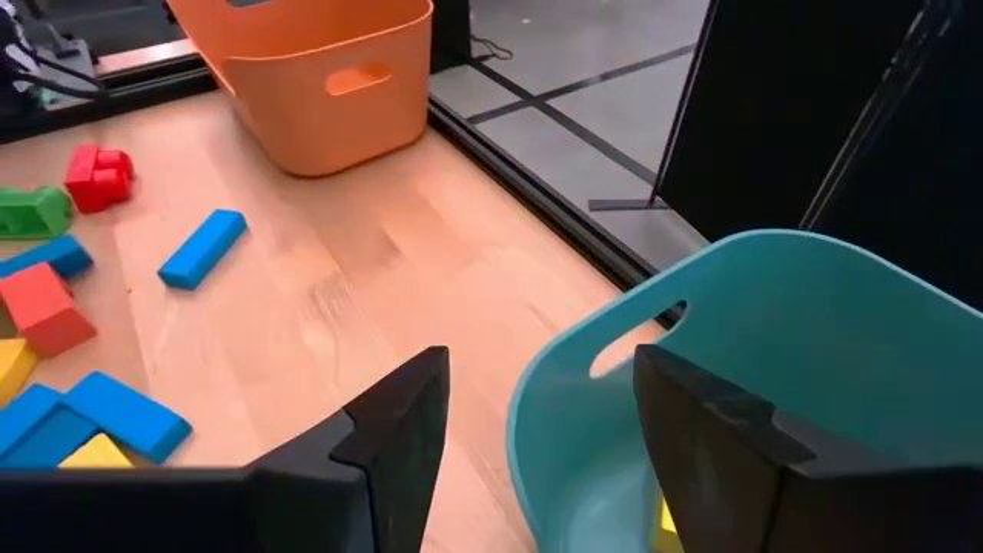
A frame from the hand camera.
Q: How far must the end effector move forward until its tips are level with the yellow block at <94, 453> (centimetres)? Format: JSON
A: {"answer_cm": 12.0}
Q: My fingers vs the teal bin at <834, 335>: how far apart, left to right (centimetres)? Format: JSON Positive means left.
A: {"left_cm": -14.9}
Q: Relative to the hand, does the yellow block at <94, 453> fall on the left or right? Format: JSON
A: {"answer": "left"}
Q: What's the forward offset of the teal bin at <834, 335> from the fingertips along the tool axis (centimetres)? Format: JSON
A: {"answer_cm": 11.3}
